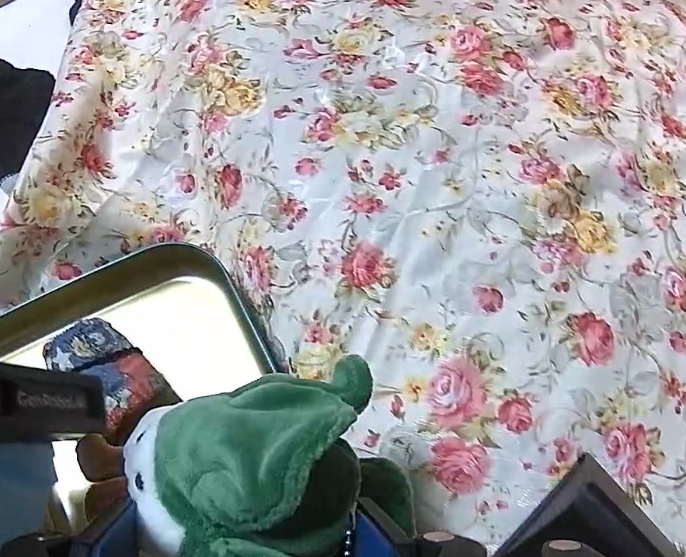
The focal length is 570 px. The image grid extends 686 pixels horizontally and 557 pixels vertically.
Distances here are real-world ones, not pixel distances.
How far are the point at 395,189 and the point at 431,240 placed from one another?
1.40 inches

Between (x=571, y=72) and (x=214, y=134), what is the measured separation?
0.230 m

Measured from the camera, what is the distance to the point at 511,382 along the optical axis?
24.5 cm

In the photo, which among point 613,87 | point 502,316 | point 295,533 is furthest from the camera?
point 613,87

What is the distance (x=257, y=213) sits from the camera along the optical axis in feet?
1.029

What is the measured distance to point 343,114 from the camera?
1.056 ft

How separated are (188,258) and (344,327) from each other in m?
0.108

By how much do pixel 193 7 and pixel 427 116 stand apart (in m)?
0.202

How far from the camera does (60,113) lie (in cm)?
32.9

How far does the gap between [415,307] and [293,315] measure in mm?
65

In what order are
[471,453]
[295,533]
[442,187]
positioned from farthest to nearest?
[442,187]
[471,453]
[295,533]

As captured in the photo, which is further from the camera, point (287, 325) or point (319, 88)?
point (319, 88)

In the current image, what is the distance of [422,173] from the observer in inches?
11.77

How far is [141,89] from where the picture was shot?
38.7 cm

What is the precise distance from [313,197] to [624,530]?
21.3 centimetres

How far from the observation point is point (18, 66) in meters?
0.467

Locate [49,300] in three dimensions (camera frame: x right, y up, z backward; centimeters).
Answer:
(-16.8, -0.9, -30.4)

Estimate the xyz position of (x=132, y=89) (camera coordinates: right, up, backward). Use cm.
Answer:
(-14.7, 14.2, -38.8)

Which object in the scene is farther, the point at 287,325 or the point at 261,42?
the point at 261,42

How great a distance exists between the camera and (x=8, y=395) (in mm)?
117

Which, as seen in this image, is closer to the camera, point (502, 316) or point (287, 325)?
point (502, 316)

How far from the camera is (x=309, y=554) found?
11.1cm

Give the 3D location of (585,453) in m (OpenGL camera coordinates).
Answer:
(0.103, -0.068, -0.219)
